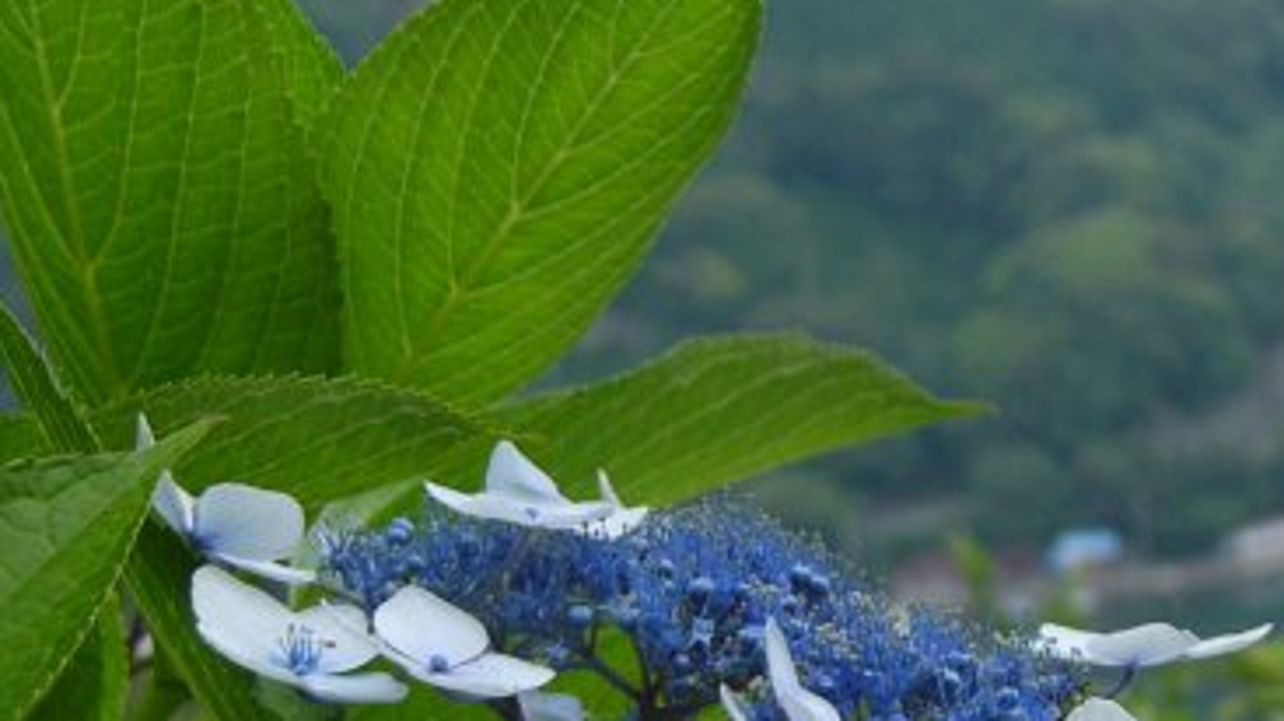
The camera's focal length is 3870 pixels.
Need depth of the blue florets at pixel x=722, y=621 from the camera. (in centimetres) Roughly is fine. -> 49cm
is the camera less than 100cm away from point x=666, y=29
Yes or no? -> Yes
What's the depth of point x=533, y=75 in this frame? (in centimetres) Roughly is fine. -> 59cm
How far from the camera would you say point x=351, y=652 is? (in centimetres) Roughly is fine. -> 48cm
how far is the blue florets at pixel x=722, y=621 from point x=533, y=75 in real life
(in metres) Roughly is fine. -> 0.13m
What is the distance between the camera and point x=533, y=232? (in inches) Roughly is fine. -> 24in
